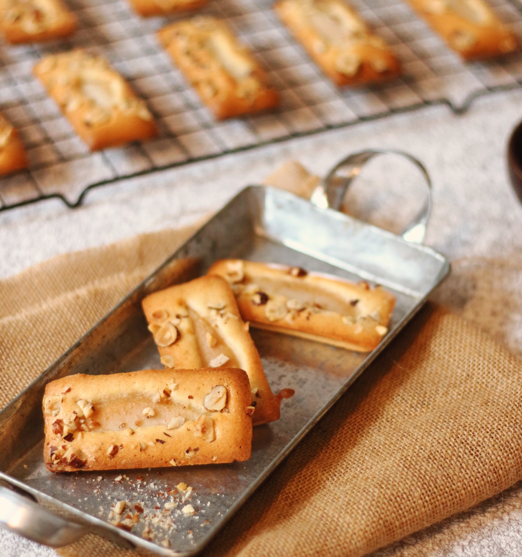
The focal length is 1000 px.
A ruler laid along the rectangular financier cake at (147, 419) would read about 8.2cm.
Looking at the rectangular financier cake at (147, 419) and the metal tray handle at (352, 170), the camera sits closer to the rectangular financier cake.
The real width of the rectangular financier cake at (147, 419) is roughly 3.8cm.
